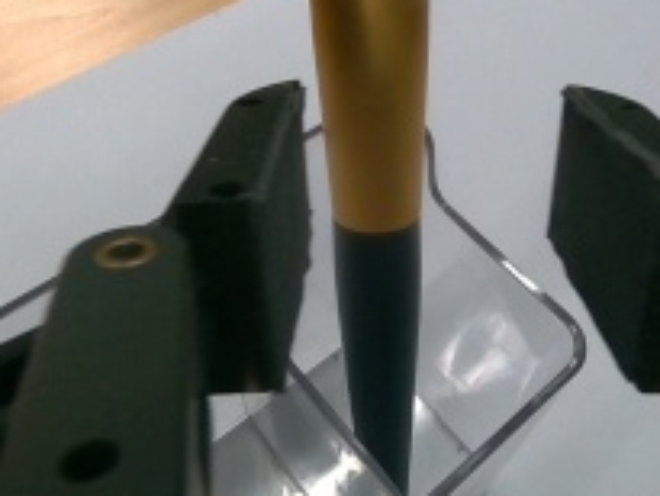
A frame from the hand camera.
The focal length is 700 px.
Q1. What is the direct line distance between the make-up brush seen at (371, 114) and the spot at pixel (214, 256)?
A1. About 32mm.

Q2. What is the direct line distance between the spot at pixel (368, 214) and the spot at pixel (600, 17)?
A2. About 245mm.

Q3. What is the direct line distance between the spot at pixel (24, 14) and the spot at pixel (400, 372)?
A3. About 280mm.

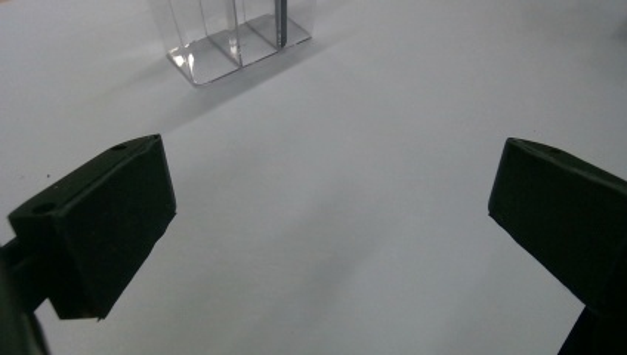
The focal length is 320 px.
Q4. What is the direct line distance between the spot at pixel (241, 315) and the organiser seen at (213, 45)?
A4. About 193mm.

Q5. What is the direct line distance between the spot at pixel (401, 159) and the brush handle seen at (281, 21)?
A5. About 153mm.

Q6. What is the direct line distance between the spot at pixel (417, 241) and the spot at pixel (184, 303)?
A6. About 141mm.

